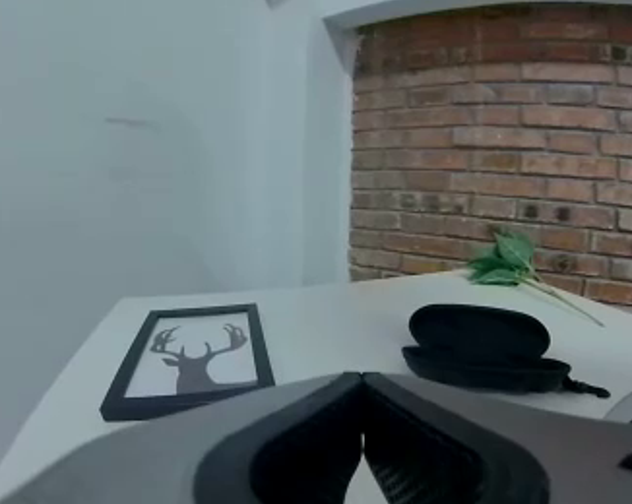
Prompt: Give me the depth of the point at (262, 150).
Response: About 0.780 metres.

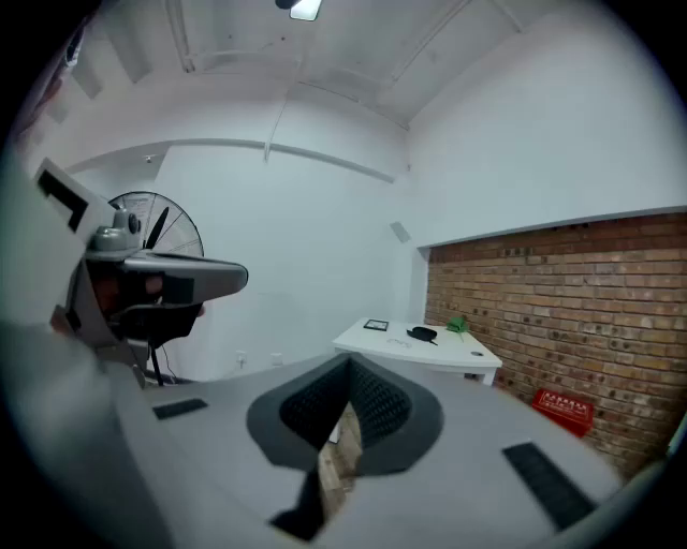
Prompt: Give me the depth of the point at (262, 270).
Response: About 1.134 metres.

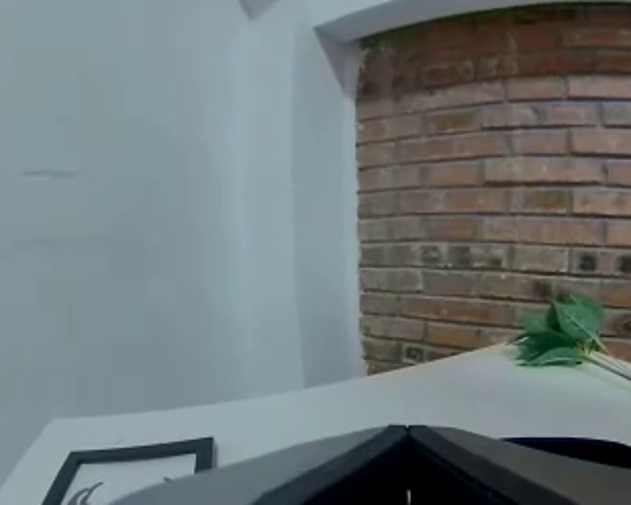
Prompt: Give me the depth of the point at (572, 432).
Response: About 0.209 metres.

